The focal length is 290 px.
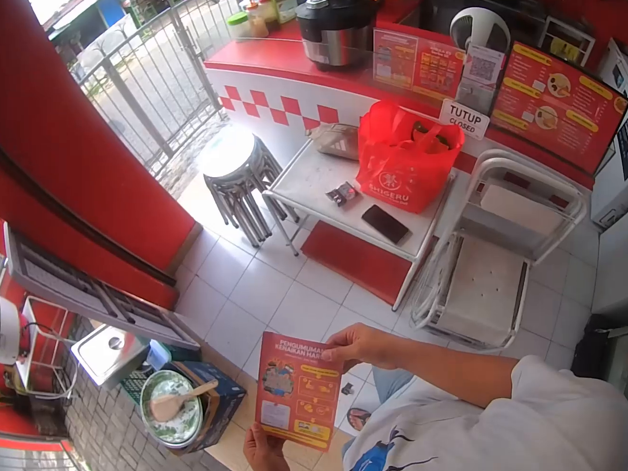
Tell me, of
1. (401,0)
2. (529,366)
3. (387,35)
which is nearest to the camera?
(529,366)

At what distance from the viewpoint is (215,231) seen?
192.5 centimetres

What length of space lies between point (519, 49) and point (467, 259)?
76.9 centimetres

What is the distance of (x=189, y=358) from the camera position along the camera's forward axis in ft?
4.632

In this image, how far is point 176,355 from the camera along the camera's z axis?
128.5 cm

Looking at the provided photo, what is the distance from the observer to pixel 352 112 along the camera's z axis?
1.106m

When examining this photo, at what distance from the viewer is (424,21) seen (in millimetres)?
1761

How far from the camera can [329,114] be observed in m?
1.186

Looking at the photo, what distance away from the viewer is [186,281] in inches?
71.07

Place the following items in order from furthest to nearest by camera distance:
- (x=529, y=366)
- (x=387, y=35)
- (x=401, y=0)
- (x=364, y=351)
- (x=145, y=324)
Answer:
(x=401, y=0), (x=145, y=324), (x=387, y=35), (x=364, y=351), (x=529, y=366)

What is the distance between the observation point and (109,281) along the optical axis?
53.79 inches

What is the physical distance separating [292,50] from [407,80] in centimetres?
114.0

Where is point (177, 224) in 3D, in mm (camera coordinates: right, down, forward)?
(-851, -67, 1682)

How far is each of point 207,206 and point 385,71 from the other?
1.639 meters

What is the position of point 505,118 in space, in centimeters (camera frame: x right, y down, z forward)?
(58.9, -37.7, 72.2)

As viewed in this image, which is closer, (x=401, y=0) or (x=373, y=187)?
(x=373, y=187)

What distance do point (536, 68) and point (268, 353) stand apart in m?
0.996

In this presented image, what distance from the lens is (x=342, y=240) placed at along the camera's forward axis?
1.667 m

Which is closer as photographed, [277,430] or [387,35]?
[277,430]

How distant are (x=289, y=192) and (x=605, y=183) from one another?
6.420 ft

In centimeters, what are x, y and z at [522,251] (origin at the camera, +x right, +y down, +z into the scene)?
(84.1, 6.7, 96.9)

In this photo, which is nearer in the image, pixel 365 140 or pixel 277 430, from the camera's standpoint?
pixel 277 430

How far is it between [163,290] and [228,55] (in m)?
1.676
